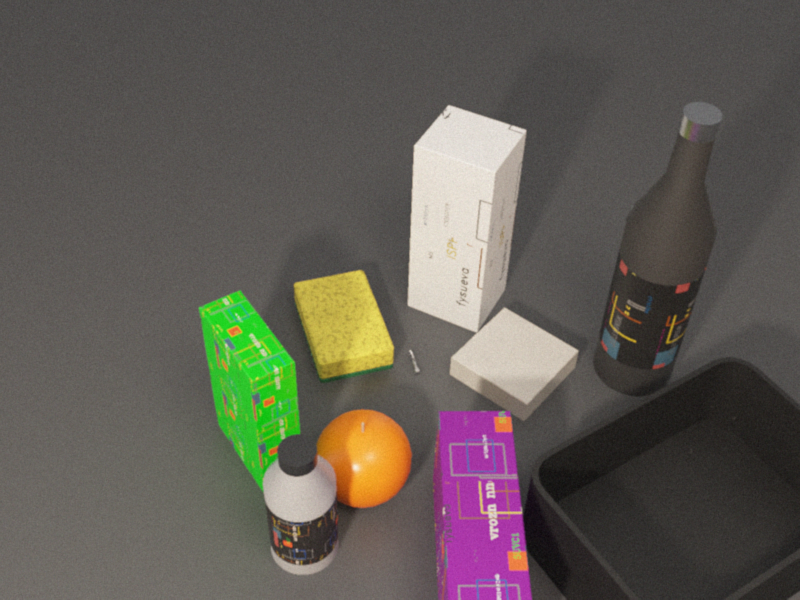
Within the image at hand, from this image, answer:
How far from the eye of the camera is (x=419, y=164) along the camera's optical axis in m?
0.940

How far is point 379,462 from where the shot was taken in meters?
0.858

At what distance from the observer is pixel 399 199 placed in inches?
46.95

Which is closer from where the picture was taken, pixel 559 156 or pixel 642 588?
pixel 642 588

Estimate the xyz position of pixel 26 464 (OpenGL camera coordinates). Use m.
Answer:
(-0.332, -0.146, -0.930)

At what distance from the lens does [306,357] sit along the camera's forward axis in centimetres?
102.4

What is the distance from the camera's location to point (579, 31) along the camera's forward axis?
57.07 inches

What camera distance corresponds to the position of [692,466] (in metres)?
0.941

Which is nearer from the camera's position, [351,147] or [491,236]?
[491,236]

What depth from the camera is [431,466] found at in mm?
938

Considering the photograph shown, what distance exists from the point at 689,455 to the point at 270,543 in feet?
1.260

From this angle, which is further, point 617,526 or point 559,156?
point 559,156

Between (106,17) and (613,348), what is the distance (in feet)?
2.899

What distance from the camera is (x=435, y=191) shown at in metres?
0.952

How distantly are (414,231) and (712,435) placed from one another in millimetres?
336

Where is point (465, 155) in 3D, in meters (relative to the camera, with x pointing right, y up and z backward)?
(0.058, 0.127, -0.919)

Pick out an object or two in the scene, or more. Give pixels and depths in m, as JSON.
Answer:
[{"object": "bottle", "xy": [660, 265], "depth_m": 0.878}, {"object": "box", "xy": [513, 363], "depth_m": 0.990}]

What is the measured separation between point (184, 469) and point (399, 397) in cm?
20.9
